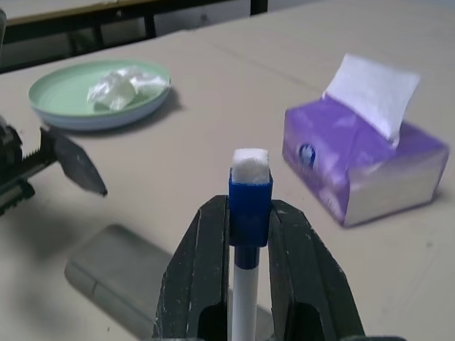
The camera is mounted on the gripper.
range to the purple tissue box located at x=363, y=179: 31 cm
depth reading for the blue pen: 12 cm
the purple tissue box located at x=363, y=179 grasp width: 9 cm
straight-line distance the blue pen located at x=249, y=174 to the purple tissue box located at x=363, y=179: 22 cm
